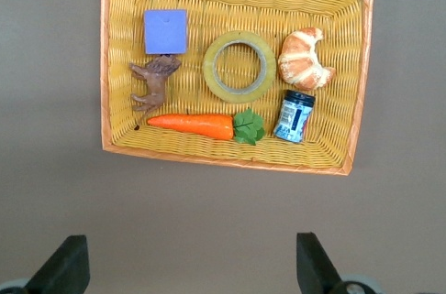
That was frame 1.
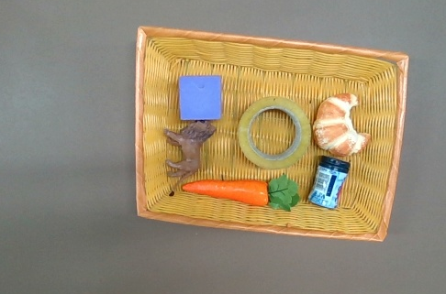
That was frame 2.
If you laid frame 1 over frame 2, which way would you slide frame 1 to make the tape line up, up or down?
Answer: down
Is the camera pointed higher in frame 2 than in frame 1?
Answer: yes
